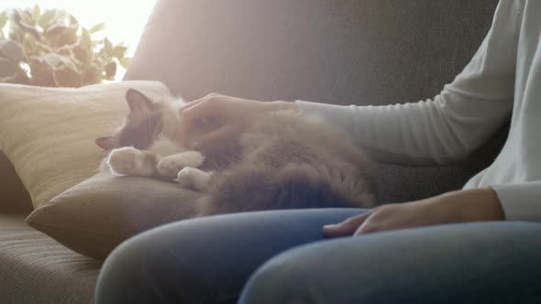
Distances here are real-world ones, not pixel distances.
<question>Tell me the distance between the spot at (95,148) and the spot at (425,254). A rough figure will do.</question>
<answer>The distance is about 85 centimetres.</answer>
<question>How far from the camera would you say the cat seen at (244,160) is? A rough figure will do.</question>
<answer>Depth: 122 centimetres.</answer>
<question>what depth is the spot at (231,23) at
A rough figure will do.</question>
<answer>Its depth is about 176 centimetres.</answer>
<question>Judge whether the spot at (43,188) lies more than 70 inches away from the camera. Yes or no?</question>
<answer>no</answer>
